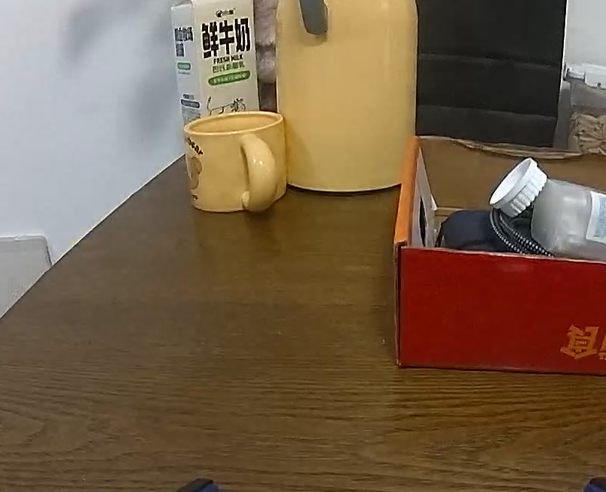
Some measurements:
Operator: Estimate the camera's range to the spot at x=249, y=142. Answer in a sentence.
Robot: The camera sees the spot at x=249, y=142 at a depth of 47.8 cm.
Operator: Is the spot at x=283, y=175 more distant from the camera than 40 cm?
Robot: Yes
Operator: What is the depth value of the spot at x=270, y=490? Answer in a sentence.
Robot: Relative to the camera, the spot at x=270, y=490 sits at a depth of 22.2 cm.
Operator: How far from the spot at x=595, y=125 is the spot at x=270, y=490? Answer in a sentence.
Robot: The straight-line distance between the spot at x=270, y=490 and the spot at x=595, y=125 is 55.5 cm.
Operator: checking depth order, the spot at x=559, y=242 or the spot at x=595, y=125 nearer the camera? Answer in a sentence.
Robot: Between the spot at x=595, y=125 and the spot at x=559, y=242, the nearer to the camera turns out to be the spot at x=559, y=242.
Operator: Can you tell how far the spot at x=515, y=195 is from the camera? Answer in a sentence.
Robot: Measured from the camera, the spot at x=515, y=195 is 33.4 cm away.
Operator: The spot at x=249, y=142 and the spot at x=515, y=195: distance? Answer in a sentence.
Robot: In the real scene, the spot at x=249, y=142 and the spot at x=515, y=195 are separated by 23.6 cm, point to point.
Operator: Range to the spot at x=151, y=294? Answer in a sentence.
Robot: Relative to the camera, the spot at x=151, y=294 sits at a depth of 39.1 cm.
